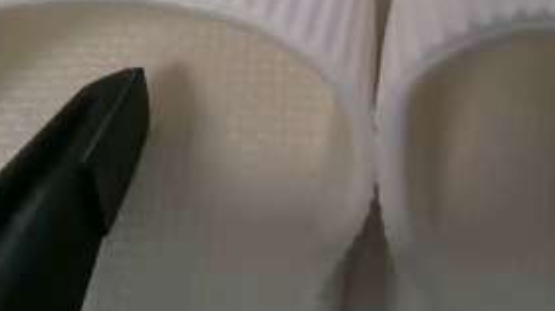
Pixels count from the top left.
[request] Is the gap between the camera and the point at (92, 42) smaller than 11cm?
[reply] no
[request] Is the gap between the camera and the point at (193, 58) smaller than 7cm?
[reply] no
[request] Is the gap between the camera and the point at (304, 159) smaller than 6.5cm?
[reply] no
